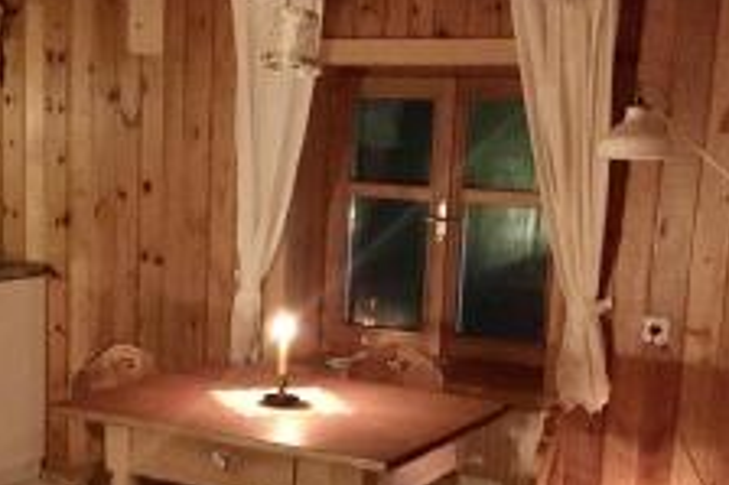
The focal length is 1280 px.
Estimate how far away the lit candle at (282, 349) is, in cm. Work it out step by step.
Edge pixels: (283, 307), (283, 389)
True span ~ 21.4 cm
Span in pixels = 389 - 307 = 82 px
Depth = focal length * true span / span in pixels = 1280 * 21.4 / 82 = 334.0 cm
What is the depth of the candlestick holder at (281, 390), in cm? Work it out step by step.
Edge pixels: (259, 402), (308, 402)
True span ~ 13.3 cm
Span in pixels = 308 - 259 = 49 px
Depth = focal length * true span / span in pixels = 1280 * 13.3 / 49 = 347.4 cm
